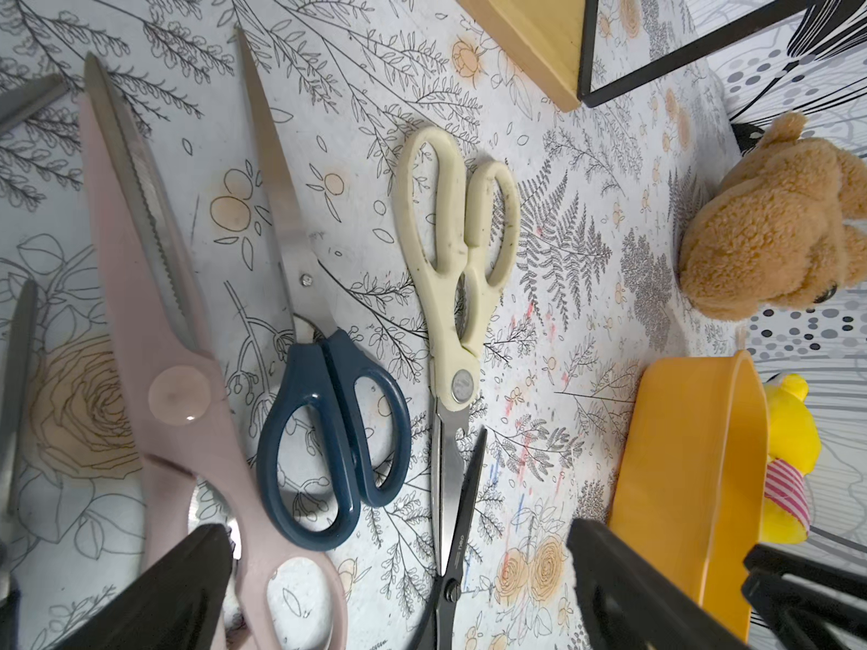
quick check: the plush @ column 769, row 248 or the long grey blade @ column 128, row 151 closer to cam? The long grey blade
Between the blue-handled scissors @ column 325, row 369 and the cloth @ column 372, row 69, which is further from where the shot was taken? The cloth
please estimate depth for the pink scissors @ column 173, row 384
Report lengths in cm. 10.6 centimetres
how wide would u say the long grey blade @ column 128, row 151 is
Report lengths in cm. 1.1 centimetres
